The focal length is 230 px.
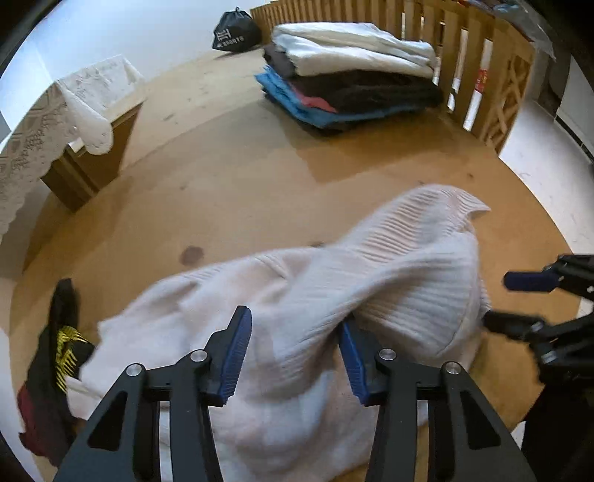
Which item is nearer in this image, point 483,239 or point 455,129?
point 483,239

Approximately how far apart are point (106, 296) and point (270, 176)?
0.882 ft

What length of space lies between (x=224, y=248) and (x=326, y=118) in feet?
0.733

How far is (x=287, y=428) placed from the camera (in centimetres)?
11.3

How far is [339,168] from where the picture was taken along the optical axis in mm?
273

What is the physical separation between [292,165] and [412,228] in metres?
0.182

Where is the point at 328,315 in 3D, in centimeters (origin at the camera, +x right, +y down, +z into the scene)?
(1.7, 3.1, 10.7)

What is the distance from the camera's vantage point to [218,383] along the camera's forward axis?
0.206 feet

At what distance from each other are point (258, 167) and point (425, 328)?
10.48 inches

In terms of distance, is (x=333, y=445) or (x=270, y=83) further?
(x=270, y=83)

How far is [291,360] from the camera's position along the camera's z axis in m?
0.114

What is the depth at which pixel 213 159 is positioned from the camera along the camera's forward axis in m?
0.310

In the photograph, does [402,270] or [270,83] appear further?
[270,83]

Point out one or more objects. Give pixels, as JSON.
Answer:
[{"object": "dark garment", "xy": [55, 370]}, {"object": "crumpled sweater", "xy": [297, 297]}]

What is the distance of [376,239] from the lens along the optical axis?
0.503 ft

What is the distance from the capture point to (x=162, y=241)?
0.814 ft

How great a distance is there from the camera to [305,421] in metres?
0.112

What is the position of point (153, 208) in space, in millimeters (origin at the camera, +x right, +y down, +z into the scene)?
(-200, -60, 278)
